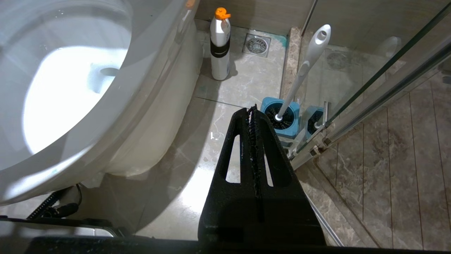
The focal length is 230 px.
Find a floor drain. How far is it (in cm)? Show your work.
Pixel: (257, 44)
Edge pixels: (244, 42), (269, 48)
Span in pixels = √((269 − 244)² + (48 − 42)²) = 26 px
True span ≈ 9.9 cm
Depth = focal length × true span ÷ span in pixels = 230 × 9.9 ÷ 26 = 87.6 cm
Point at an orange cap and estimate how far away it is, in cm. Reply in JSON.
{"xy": [221, 14], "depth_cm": 59.1}
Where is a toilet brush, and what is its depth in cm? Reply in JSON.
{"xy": [304, 68], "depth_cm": 41.1}
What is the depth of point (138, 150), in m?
0.56
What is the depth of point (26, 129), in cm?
45.2
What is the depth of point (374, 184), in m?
0.67
